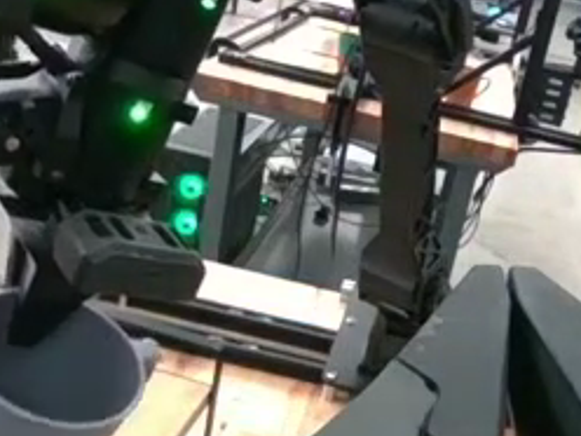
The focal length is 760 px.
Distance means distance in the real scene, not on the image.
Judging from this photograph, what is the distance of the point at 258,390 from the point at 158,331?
0.399 feet

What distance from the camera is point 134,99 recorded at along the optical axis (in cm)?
35.8

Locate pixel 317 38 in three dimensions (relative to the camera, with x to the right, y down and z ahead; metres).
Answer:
(0.089, -0.560, 2.378)

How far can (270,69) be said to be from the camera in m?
1.965

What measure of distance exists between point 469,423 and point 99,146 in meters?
0.326

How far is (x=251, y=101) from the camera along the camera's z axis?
1825 mm

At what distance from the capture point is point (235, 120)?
191.4 cm

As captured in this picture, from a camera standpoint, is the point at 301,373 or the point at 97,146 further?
the point at 301,373

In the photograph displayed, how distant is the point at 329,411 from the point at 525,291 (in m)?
0.688

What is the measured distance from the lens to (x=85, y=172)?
377 mm

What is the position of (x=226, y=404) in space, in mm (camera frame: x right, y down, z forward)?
(-56, 174, 749)

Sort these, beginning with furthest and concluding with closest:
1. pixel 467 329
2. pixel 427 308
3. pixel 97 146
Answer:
pixel 427 308 > pixel 97 146 > pixel 467 329

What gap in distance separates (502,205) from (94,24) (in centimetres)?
324.7

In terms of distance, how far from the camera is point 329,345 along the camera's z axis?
832mm

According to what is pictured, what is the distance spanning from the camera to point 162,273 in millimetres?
394

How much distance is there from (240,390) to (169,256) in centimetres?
40.7

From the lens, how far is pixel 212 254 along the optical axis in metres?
2.155

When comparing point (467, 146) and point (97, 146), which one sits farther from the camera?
point (467, 146)

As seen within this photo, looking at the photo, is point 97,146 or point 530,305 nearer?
point 530,305

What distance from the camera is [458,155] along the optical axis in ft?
5.598

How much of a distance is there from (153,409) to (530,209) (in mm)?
3130

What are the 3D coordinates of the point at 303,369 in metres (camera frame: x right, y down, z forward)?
(0.017, 0.153, 0.798)

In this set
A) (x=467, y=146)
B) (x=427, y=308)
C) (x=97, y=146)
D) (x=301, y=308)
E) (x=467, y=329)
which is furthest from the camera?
(x=467, y=146)
